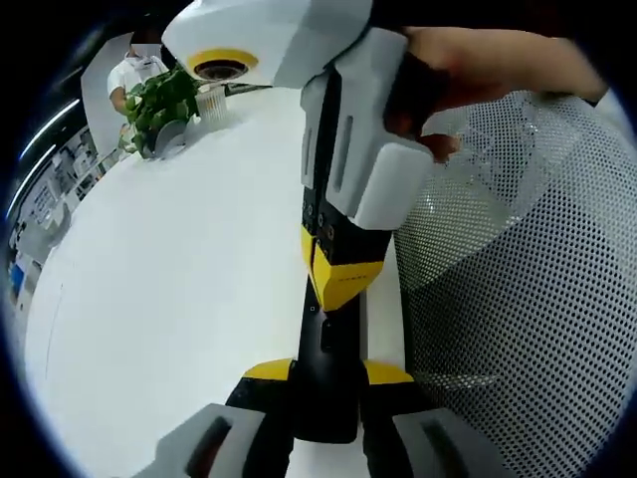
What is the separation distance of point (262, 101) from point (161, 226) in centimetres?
76.7

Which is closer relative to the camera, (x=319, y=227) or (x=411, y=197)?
(x=411, y=197)

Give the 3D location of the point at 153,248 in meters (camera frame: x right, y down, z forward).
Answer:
(-0.210, -0.010, 0.186)

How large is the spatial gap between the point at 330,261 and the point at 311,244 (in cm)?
3.1

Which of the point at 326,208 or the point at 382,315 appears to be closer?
the point at 326,208

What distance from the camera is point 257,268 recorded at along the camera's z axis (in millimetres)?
171

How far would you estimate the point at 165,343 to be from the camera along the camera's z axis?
4.88 inches

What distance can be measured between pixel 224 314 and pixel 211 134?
0.508 meters

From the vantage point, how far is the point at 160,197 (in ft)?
0.825

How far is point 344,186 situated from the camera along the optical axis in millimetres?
65

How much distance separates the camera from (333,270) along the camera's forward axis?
0.086m

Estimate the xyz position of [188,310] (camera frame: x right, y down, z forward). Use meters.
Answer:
(-0.119, 0.045, 0.144)

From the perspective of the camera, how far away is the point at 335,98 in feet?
0.238

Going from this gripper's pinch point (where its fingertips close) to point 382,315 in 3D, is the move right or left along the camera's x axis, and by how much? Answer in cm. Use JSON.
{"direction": "right", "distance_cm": 4.0}

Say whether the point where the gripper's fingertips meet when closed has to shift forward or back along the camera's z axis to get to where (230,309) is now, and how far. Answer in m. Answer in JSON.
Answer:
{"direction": "forward", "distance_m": 0.023}

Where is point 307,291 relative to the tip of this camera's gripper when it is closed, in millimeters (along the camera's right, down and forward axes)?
(-13, -28, 13)

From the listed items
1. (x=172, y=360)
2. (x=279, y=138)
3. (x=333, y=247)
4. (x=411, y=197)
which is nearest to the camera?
(x=411, y=197)

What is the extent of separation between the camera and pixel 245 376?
0.270 feet

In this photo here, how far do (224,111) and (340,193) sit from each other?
595 mm

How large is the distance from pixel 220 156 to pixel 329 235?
0.353m

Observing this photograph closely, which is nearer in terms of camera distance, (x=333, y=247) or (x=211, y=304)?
(x=333, y=247)

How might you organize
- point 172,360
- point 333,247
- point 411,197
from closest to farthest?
point 411,197
point 333,247
point 172,360

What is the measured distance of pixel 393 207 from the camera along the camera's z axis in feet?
0.205

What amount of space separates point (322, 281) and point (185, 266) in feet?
0.514

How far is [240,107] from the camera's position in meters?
0.631

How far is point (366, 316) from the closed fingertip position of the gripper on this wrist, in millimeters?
36

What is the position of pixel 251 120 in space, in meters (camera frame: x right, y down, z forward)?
(-0.214, -0.367, 0.455)
